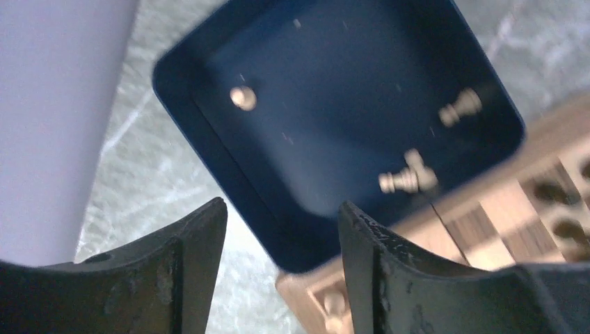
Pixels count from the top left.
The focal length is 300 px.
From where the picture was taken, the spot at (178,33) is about 25.4 cm away.
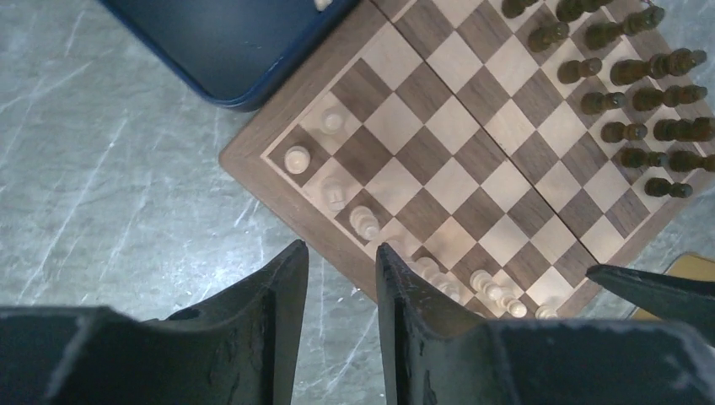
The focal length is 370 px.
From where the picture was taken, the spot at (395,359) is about 8.8 cm away.
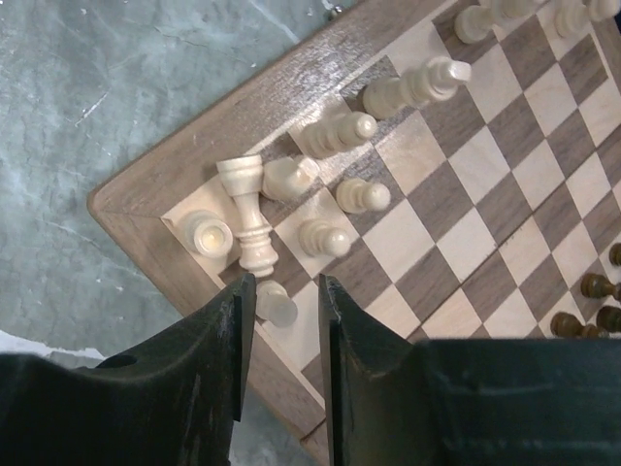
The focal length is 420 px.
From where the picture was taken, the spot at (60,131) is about 17.0 cm away.
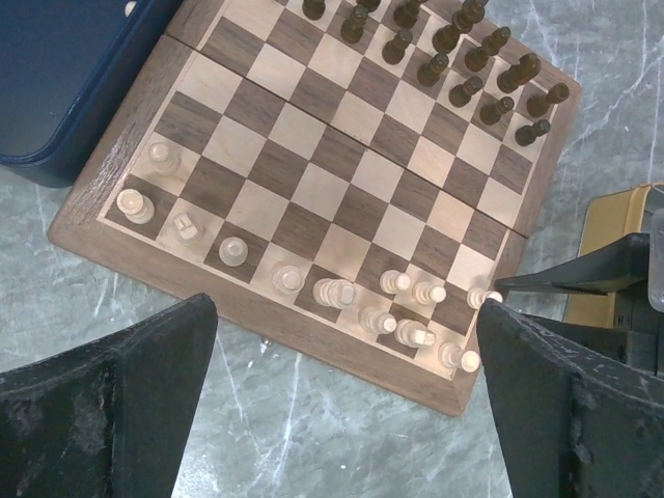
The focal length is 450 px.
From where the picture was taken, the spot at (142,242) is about 27.3 cm away.
